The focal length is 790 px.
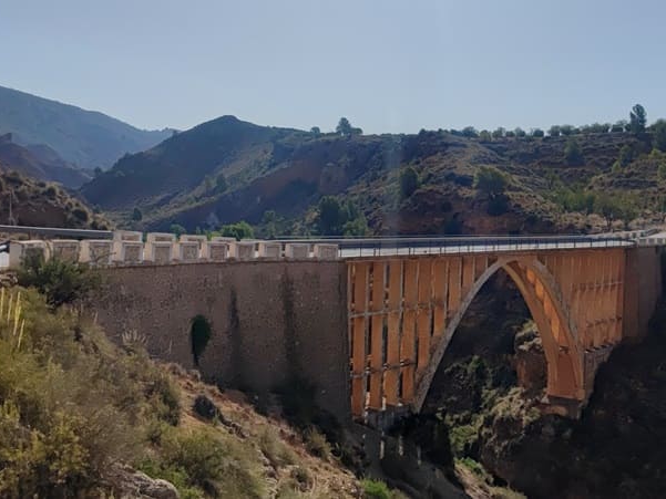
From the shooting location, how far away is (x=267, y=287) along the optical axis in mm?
20363

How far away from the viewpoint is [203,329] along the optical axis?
60.2ft

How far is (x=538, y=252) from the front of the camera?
31375mm

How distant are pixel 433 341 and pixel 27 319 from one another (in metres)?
16.1

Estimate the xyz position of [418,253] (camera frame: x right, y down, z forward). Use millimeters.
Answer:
(2721, 143, 24900)

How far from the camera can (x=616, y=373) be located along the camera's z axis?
38309 mm

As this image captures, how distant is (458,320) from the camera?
2680 centimetres

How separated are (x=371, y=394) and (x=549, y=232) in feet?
127

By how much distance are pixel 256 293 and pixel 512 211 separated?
4610cm

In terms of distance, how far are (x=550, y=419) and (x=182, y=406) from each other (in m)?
27.0

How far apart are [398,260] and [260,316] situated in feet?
19.4

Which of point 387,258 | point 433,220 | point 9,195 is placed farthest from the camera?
point 433,220

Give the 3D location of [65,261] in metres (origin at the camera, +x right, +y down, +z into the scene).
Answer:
(-4.79, 0.22, 14.84)

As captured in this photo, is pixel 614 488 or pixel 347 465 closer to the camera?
pixel 347 465

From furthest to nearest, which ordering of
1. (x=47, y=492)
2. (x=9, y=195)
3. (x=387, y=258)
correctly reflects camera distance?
(x=9, y=195) > (x=387, y=258) > (x=47, y=492)

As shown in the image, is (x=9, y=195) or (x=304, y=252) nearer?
(x=304, y=252)

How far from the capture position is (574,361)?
3638cm

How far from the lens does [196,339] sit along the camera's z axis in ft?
60.0

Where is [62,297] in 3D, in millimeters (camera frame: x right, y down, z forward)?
(-4730, 842, 14471)

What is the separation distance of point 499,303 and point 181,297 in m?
35.5

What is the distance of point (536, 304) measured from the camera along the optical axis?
113ft

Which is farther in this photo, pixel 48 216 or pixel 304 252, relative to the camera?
pixel 48 216

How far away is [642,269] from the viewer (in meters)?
41.1
